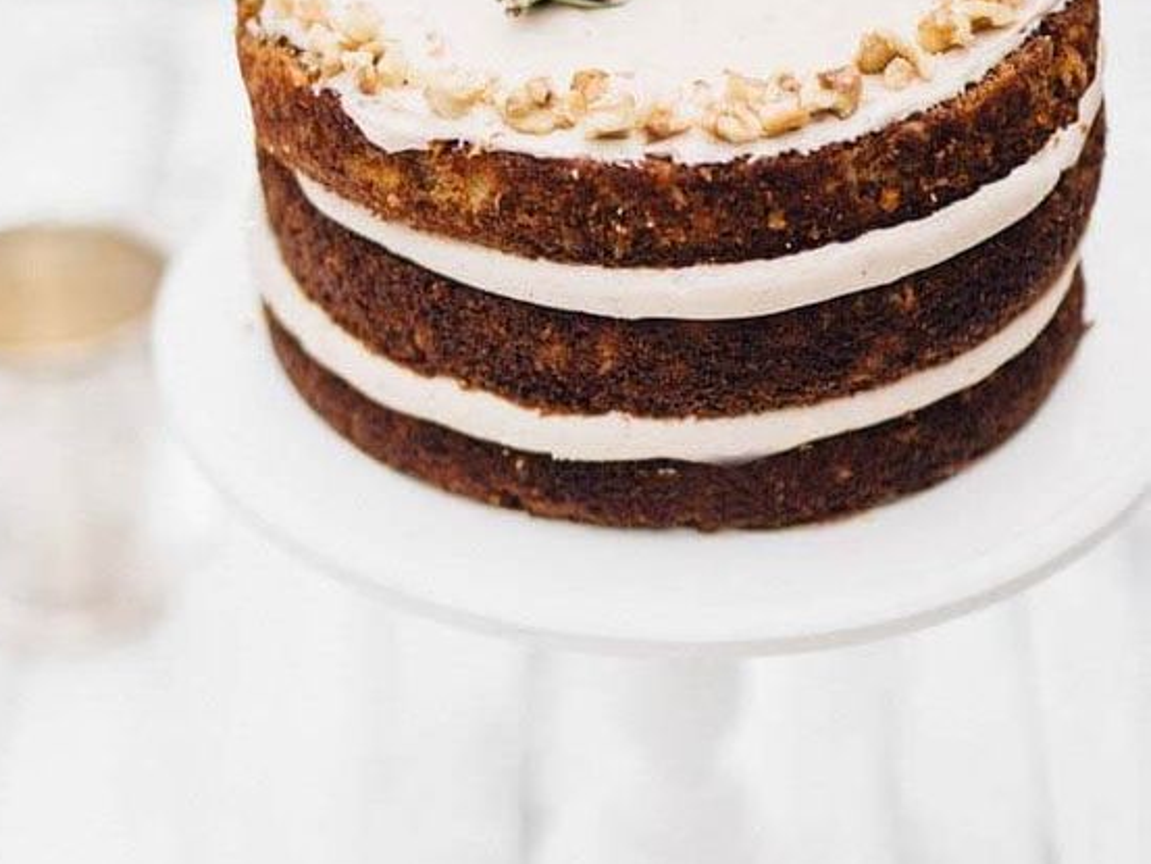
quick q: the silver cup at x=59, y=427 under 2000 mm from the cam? Yes.
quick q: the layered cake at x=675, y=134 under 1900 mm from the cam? Yes.
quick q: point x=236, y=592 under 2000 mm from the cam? Yes.
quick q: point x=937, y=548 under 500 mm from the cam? No.
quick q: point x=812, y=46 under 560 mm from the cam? No.
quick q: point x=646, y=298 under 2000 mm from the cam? Yes.
